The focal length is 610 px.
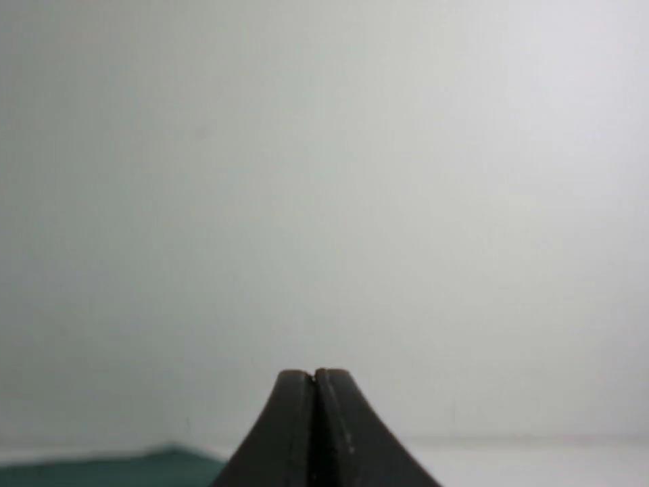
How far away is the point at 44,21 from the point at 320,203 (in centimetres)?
34.4

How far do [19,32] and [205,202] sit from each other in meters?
0.26

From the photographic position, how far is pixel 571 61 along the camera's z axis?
652mm

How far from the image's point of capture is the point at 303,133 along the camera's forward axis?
0.66 meters

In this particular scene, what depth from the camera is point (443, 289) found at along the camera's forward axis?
0.71 meters

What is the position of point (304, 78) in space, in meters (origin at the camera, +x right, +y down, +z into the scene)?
(-0.021, -0.174, 0.651)

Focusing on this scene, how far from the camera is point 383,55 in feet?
2.12

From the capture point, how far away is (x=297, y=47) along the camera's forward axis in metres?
0.64

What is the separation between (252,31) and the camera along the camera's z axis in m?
0.64

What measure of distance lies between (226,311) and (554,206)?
0.39 m

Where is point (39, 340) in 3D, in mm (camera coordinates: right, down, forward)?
(-343, 117, 723)

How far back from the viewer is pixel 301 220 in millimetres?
687

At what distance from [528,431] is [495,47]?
1.479 ft

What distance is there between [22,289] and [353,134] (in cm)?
42.3

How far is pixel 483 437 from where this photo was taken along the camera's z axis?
0.76 m

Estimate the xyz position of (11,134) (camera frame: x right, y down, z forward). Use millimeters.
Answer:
(-341, -118, 657)

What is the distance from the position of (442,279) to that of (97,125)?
0.42 m

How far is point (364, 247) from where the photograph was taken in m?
0.70
